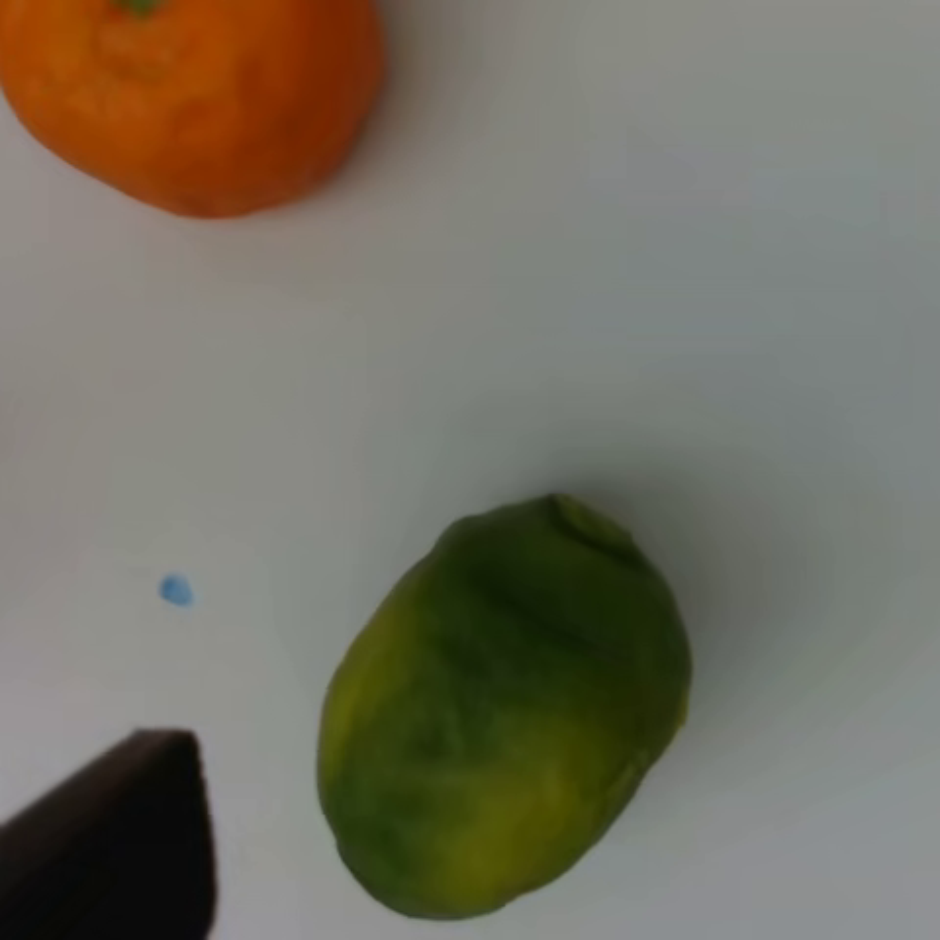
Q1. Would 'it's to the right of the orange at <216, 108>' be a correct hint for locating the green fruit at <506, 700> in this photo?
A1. Yes

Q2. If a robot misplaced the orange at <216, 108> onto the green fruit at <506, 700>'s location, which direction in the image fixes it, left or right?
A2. Left

